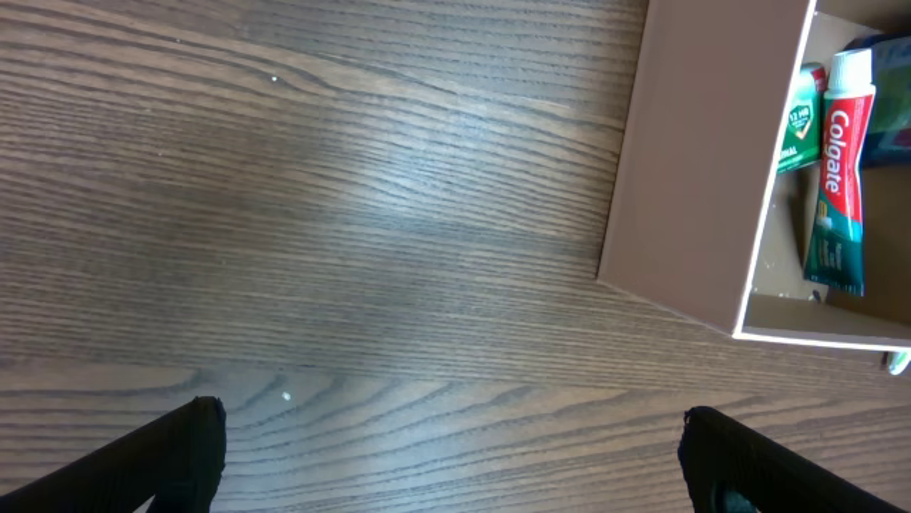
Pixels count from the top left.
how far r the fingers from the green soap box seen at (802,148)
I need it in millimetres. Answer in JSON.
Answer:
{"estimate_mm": 279}
